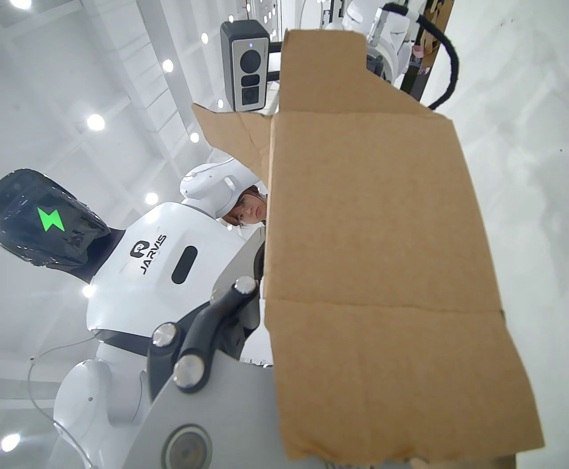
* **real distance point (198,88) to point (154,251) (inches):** 243.5
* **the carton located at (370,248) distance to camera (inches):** 2.5
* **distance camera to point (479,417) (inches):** 1.7
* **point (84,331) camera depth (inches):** 137.7
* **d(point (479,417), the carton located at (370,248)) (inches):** 1.9
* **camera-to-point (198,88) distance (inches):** 204.0
